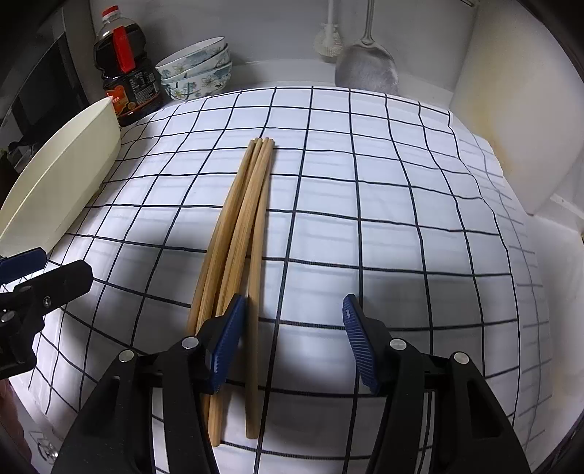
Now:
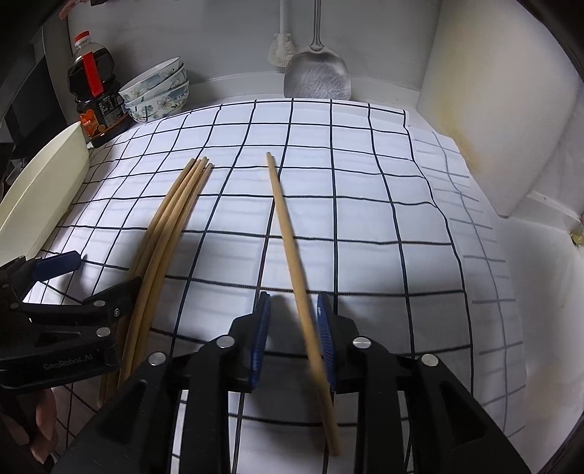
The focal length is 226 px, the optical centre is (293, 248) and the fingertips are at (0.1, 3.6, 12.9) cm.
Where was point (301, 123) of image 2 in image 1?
[361, 114]
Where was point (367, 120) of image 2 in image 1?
[418, 117]
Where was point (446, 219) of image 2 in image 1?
[494, 214]
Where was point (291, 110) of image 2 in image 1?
[349, 100]
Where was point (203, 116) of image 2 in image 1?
[257, 96]
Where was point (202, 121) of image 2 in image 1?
[257, 102]
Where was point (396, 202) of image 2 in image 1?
[455, 195]
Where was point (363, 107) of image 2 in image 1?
[414, 104]
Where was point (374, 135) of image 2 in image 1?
[426, 132]
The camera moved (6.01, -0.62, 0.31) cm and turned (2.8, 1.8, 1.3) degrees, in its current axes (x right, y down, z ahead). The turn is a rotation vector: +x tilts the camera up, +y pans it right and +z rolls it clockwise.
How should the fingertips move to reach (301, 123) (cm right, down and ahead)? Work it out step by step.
In image 1: (361, 114)
Lens distortion: too large to triangulate
Estimated depth ~ 23.1 cm
Right of the camera ~ 1.0 cm
Down from the camera ~ -14.4 cm
Offset = (right, down, depth) - fingertips = (1.0, -14.4, 23.1) - (0.1, 3.6, 12.9) = (0.9, -18.0, 10.2) cm
Between the fingers? no
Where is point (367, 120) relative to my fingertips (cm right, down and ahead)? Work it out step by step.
In image 1: (418, 117)
Lens distortion: too large to triangulate
Estimated depth ~ 22.7 cm
Right of the camera ~ 8.9 cm
Down from the camera ~ -15.3 cm
Offset = (right, down, depth) - fingertips = (8.9, -15.3, 22.7) - (0.1, 3.6, 12.9) = (8.8, -18.9, 9.8) cm
Between the fingers? no
